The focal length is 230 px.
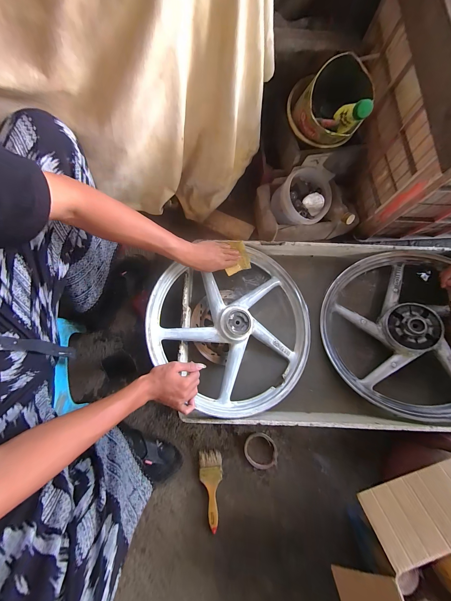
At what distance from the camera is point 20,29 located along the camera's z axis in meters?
0.34

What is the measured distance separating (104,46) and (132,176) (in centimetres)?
22.4

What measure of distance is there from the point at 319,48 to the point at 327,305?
2.133 feet

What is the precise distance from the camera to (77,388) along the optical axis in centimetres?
64.7

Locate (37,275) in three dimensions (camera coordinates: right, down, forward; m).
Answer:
(-0.365, -0.048, 0.441)

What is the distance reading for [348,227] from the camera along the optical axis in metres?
0.74

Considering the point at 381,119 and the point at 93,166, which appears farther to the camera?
the point at 381,119

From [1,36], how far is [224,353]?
0.71 meters

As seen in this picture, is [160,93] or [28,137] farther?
[160,93]

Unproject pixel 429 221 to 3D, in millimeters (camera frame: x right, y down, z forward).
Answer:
(576, -224, 642)

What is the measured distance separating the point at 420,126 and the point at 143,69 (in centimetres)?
59.3

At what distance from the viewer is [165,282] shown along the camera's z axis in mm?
568

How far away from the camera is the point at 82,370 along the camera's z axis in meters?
0.68

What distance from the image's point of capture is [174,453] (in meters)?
0.61

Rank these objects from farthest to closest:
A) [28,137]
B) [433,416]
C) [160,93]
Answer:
[433,416], [160,93], [28,137]

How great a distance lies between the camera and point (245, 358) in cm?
64.4

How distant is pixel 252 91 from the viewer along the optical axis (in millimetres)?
515

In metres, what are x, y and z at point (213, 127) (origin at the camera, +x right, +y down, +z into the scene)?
(-0.030, -0.420, 0.551)

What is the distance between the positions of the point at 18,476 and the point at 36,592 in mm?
113

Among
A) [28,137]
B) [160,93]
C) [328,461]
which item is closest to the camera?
[28,137]

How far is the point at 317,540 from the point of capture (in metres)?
0.55

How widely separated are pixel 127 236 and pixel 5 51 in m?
0.32

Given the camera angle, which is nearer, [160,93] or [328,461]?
[160,93]
